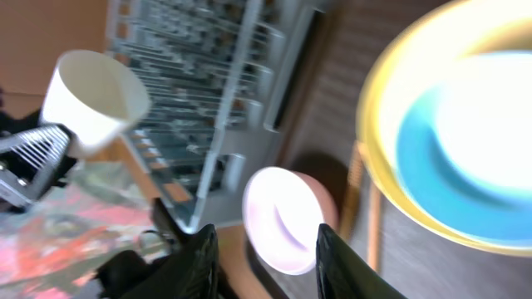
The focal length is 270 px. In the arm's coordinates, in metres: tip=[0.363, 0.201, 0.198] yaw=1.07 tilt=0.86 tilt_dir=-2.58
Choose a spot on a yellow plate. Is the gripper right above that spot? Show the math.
Yellow plate: pixel (471, 27)
Spot straight below the gripper: (416, 186)
Gap right in the picture: about 0.026 m
Gap up in the picture: about 0.123 m
Picture right, in the arm's axes = (cos(yaw), sin(yaw)) = (cos(1.07), sin(1.07)) = (0.480, 0.877)
Picture up, in the arm's axes = (-sin(yaw), cos(yaw)) = (-0.877, 0.480)
Move = gap right * picture right + gap up * picture up = 0.026 * (0.480, 0.877) + 0.123 * (-0.877, 0.480) = (-0.095, 0.082) m
Goal = tip + move = (0.363, 0.201) + (-0.095, 0.082) = (0.268, 0.283) m
Distance to move = sqrt((-0.095)^2 + 0.082^2) = 0.125 m
Lined up (within 0.02 m)? 0.125 >= 0.02, so no
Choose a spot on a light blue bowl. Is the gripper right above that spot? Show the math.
Light blue bowl: pixel (490, 217)
Spot straight below the gripper: (416, 186)
Gap right in the picture: about 0.045 m
Gap up in the picture: about -0.019 m
Picture right, in the arm's axes = (cos(yaw), sin(yaw)) = (cos(1.07), sin(1.07)) = (0.480, 0.877)
Picture up, in the arm's axes = (-sin(yaw), cos(yaw)) = (-0.877, 0.480)
Move = gap right * picture right + gap up * picture up = 0.045 * (0.480, 0.877) + (-0.019) * (-0.877, 0.480) = (0.038, 0.030) m
Goal = tip + move = (0.363, 0.201) + (0.038, 0.030) = (0.401, 0.231) m
Distance to move = sqrt(0.038^2 + 0.030^2) = 0.048 m
Lined up (within 0.02 m)? 0.048 >= 0.02, so no
